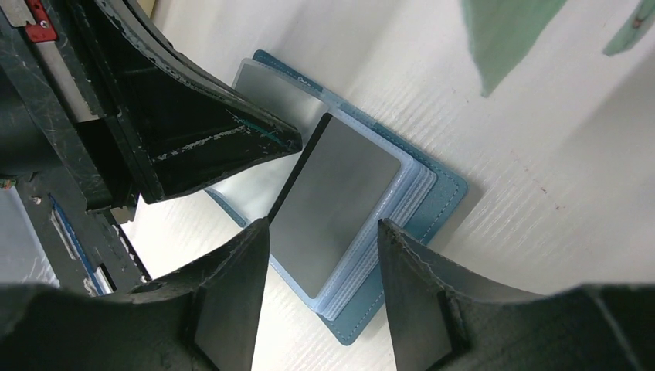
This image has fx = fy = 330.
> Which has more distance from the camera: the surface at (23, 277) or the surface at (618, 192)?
the surface at (23, 277)
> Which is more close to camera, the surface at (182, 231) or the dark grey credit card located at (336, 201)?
the dark grey credit card located at (336, 201)
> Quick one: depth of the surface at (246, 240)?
11.2cm
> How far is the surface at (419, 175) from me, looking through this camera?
15.7cm
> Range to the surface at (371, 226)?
16.6cm
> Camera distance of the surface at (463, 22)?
16.0cm
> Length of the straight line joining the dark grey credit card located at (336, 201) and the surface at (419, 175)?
4.5cm
